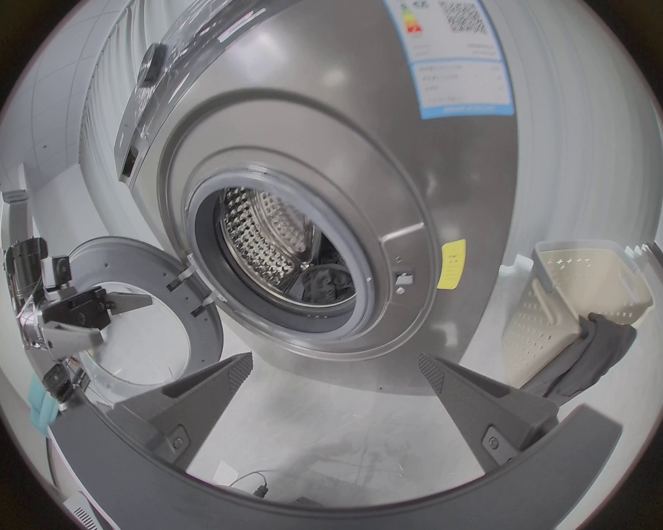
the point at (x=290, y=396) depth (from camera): 53 centimeters
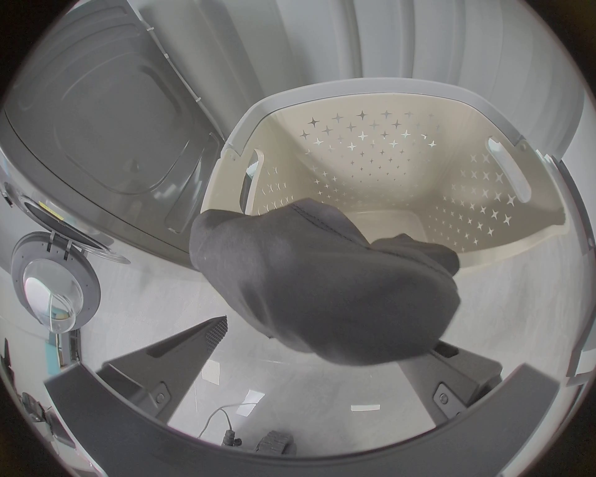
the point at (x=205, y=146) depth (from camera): 36 centimeters
